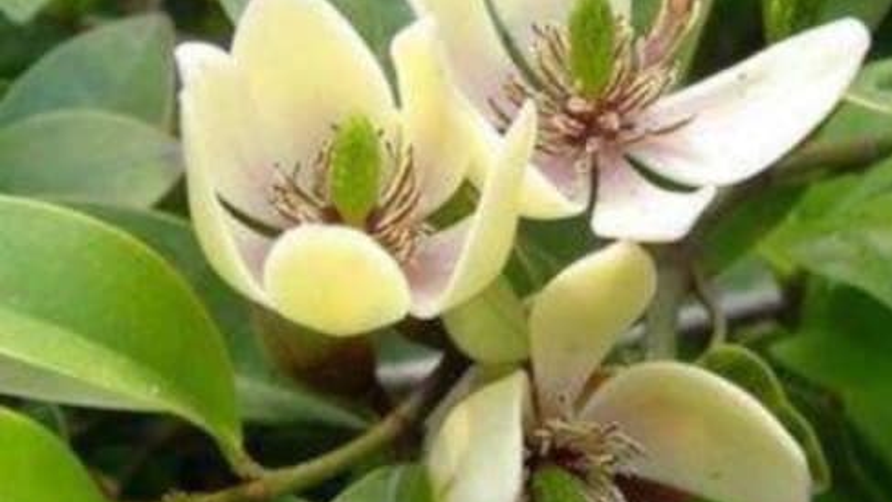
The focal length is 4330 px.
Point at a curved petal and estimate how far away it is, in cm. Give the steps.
Location: (706, 438)
Edges: (603, 383), (810, 497)
Apparent size = sqrt((810 - 603)**2 + (497 - 383)**2) = 236 px
True size ~ 2.1 cm
Depth = focal length * true size / apparent size = 4330 * 2.1 / 236 = 38.5 cm
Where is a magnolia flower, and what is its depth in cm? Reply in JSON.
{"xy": [612, 65], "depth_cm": 39.5}
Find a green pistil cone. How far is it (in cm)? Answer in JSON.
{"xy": [592, 41], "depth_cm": 39.1}
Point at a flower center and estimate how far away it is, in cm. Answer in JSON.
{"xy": [601, 74], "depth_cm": 39.4}
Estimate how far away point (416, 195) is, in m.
0.379
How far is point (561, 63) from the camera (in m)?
0.399
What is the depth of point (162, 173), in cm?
44.4
